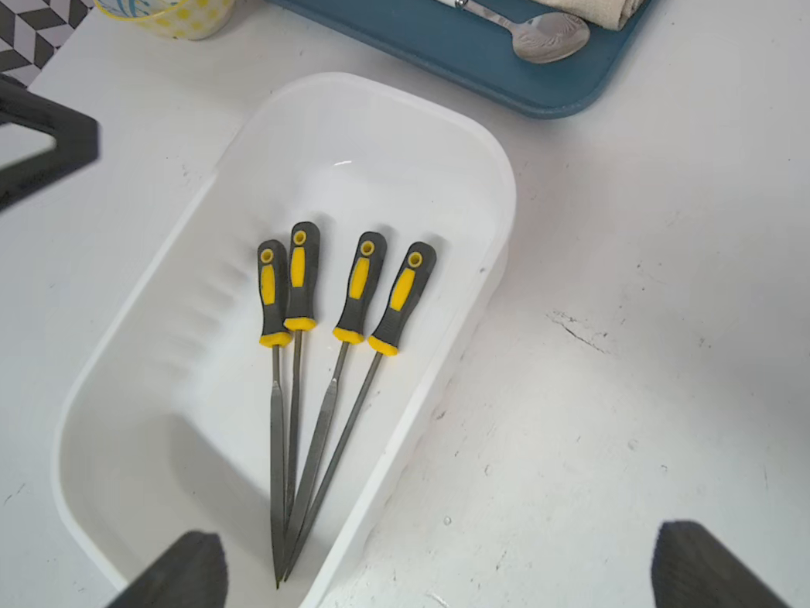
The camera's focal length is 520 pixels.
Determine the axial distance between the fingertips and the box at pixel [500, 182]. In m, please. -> 0.169 m
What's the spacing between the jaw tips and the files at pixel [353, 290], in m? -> 0.207 m
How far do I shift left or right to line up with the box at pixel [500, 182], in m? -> right by 0.045 m
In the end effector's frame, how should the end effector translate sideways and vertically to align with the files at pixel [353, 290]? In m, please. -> left by 0.028 m / down by 0.069 m
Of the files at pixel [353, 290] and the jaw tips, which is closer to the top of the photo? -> the files at pixel [353, 290]
